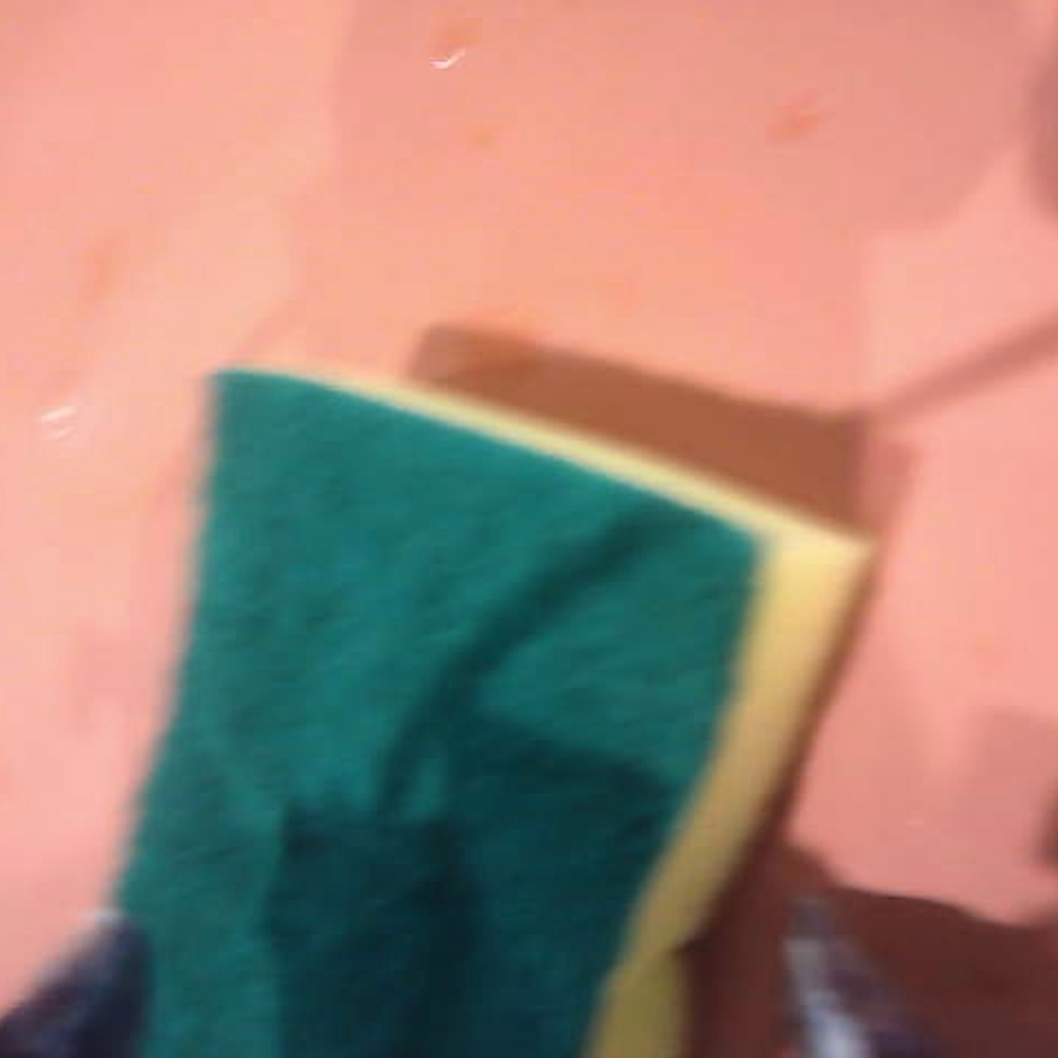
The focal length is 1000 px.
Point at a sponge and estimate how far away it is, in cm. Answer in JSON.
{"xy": [501, 666], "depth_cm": 9.6}
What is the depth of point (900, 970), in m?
0.096
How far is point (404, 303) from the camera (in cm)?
13.5
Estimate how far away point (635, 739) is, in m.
0.092
